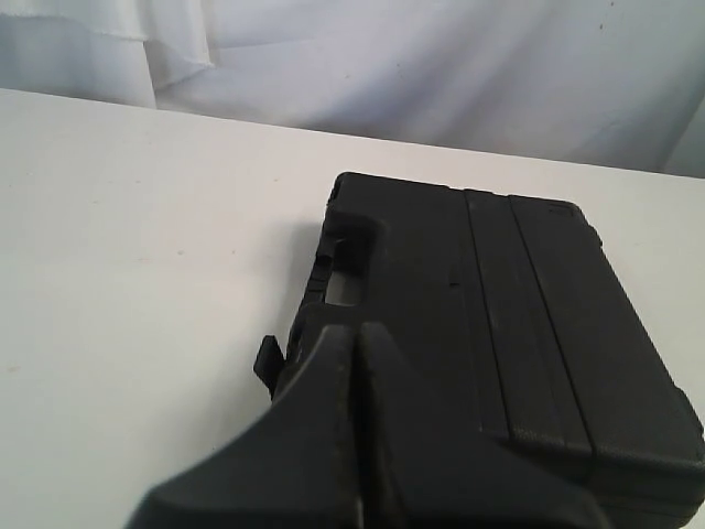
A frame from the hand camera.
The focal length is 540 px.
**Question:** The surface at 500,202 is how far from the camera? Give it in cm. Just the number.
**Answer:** 42

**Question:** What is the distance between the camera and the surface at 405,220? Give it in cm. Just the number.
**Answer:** 38

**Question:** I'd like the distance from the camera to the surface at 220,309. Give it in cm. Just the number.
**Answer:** 39

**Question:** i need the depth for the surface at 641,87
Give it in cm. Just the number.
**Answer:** 80

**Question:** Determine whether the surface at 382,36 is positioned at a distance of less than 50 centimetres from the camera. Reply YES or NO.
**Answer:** NO

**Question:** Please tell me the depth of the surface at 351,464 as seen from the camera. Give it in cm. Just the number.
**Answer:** 7

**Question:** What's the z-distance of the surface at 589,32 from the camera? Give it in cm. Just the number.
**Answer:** 77

